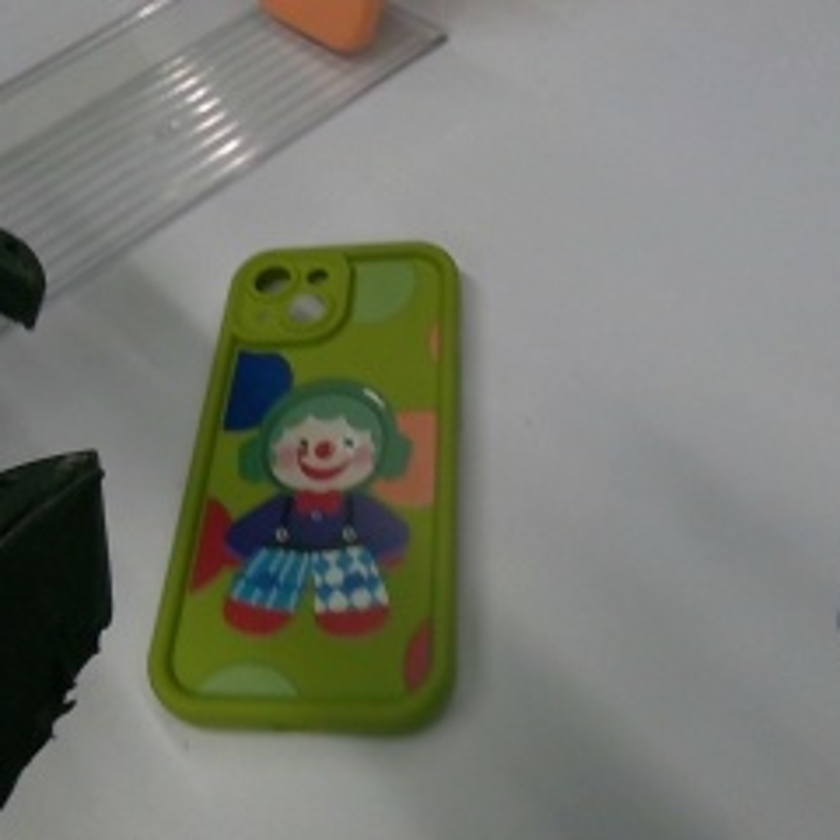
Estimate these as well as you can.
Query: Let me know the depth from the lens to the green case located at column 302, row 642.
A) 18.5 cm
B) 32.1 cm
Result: A) 18.5 cm
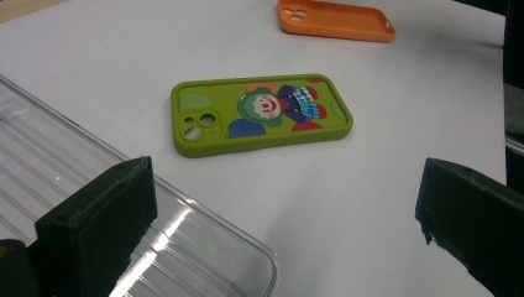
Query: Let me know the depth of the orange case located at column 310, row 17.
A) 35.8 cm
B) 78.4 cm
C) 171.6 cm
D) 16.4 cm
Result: A) 35.8 cm
